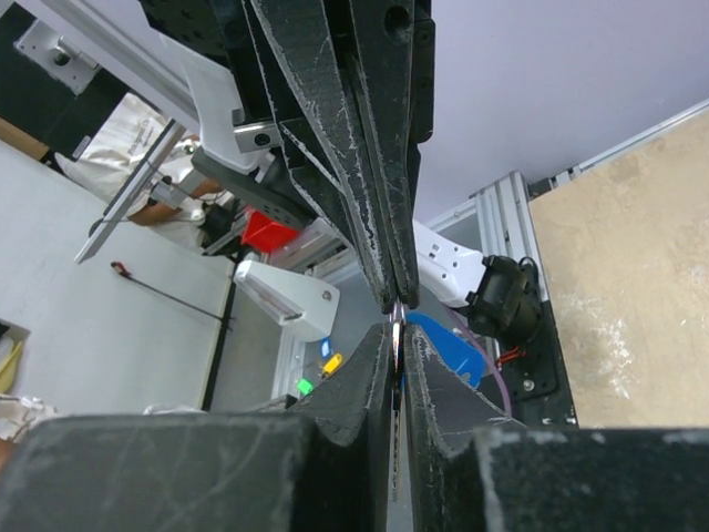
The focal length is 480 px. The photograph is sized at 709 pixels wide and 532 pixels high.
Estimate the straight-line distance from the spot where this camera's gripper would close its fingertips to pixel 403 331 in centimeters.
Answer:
1.9

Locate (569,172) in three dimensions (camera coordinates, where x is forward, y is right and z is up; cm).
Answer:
(76.9, 35.9, 15.6)

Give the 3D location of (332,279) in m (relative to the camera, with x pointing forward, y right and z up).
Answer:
(1.046, -0.044, -0.030)

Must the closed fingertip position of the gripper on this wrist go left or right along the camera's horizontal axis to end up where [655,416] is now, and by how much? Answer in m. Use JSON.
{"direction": "right", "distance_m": 0.307}

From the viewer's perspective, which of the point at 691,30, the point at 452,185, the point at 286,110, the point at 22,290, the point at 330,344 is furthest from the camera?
the point at 22,290

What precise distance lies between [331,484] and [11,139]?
306.7 centimetres

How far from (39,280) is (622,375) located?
262.9 cm

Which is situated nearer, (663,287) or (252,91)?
(252,91)

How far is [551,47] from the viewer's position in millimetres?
634

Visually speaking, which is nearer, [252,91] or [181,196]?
[252,91]

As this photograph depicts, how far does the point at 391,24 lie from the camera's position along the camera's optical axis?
5.36 inches

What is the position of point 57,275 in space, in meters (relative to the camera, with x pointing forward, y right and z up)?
(2.505, -1.455, -0.048)

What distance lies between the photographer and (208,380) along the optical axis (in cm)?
286.4

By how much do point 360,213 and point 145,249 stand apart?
3.027m

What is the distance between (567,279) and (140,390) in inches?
97.06

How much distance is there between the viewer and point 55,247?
2.547 metres

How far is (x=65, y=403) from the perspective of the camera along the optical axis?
2.317 m

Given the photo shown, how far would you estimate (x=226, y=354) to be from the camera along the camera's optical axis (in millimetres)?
2941

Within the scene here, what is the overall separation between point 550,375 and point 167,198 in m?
0.967

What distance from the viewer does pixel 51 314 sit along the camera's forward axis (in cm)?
241.7

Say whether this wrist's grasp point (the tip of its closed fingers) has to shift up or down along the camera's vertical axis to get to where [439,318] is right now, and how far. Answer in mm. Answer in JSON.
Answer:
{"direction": "down", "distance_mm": 57}

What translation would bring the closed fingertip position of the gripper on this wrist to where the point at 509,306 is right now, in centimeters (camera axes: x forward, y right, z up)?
(40.1, 16.8, -1.9)

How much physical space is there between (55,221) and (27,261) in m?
0.268

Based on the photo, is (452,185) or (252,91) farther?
(452,185)

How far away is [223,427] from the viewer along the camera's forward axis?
0.116 ft

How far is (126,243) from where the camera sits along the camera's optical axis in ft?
9.328

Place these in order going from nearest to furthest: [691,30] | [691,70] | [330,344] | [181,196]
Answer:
1. [691,30]
2. [691,70]
3. [330,344]
4. [181,196]
